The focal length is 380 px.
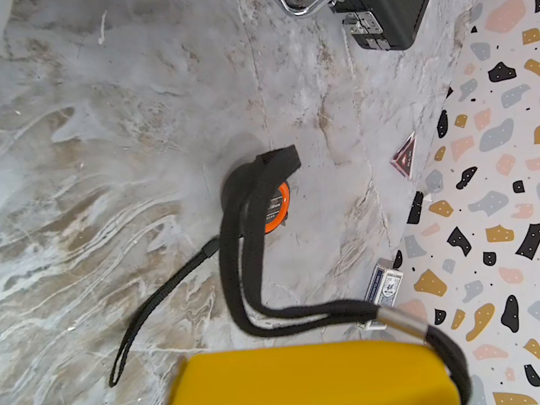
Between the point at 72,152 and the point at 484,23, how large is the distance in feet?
2.177

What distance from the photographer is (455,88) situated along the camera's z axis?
0.637 meters

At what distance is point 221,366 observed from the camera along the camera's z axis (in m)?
0.082

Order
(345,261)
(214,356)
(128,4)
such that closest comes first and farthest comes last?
(214,356), (128,4), (345,261)

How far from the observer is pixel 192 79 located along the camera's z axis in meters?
0.287

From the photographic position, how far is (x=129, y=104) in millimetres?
262

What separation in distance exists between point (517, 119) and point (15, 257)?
0.649 meters

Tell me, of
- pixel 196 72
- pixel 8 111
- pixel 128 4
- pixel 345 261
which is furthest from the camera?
pixel 345 261

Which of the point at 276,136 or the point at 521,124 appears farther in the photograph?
the point at 521,124

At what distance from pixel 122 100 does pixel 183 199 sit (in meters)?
0.080

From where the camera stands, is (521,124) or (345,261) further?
(521,124)

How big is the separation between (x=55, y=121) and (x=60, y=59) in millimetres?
32

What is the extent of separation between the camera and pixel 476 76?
2.017 feet

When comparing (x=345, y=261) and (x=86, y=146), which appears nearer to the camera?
(x=86, y=146)

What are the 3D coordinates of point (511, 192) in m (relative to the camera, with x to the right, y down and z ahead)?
(0.383, -0.014, 0.556)

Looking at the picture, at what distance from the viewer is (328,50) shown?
372 mm

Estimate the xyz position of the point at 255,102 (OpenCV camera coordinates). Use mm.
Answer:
(-10, -78, 329)

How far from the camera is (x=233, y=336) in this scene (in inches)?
15.06

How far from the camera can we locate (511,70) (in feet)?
1.898

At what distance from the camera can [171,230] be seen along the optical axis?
12.05 inches

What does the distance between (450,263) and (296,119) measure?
1.321ft

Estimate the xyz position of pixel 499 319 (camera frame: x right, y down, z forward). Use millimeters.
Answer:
(356, 171, 542)

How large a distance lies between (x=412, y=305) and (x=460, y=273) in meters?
0.099
